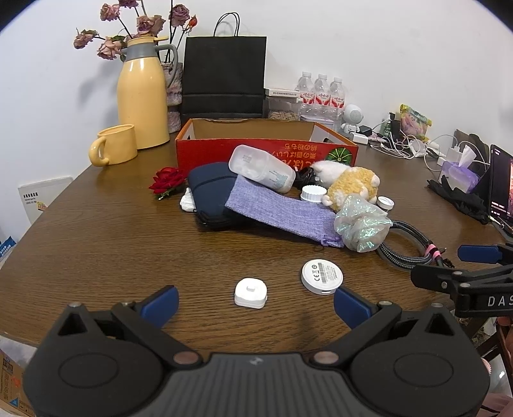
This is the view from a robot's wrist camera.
Does the small white charger block at 250,290 surpass 50 mm in width?
No.
In terms of depth, which comes first from the camera: the cardboard box at 205,141 or the small white charger block at 250,290?
The small white charger block is nearer the lens.
Estimate the distance that separates the cardboard box at 205,141 and the small white charger block at 250,290. (in millimetres)
262 mm or so.
